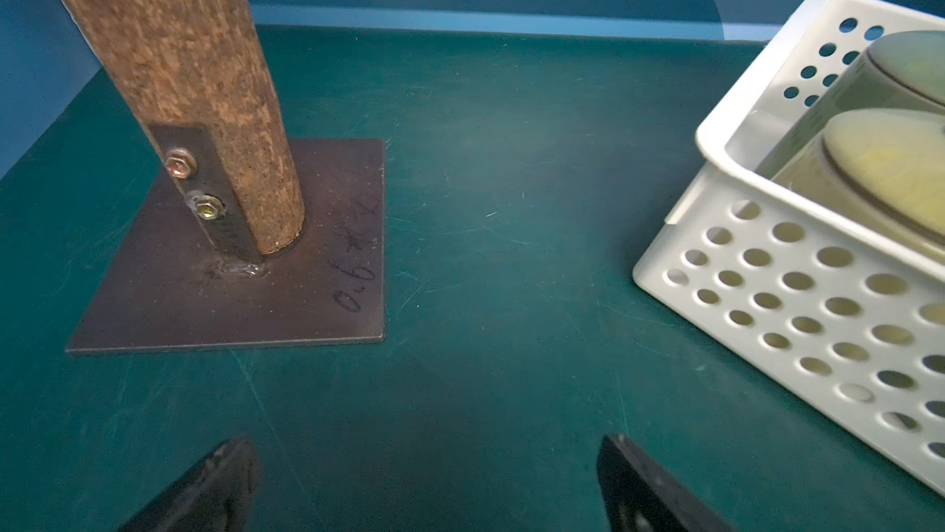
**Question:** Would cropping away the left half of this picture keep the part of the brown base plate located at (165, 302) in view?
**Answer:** no

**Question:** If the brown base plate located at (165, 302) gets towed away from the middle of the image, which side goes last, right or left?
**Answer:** right

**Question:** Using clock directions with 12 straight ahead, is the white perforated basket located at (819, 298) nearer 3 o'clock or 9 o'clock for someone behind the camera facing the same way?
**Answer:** 3 o'clock

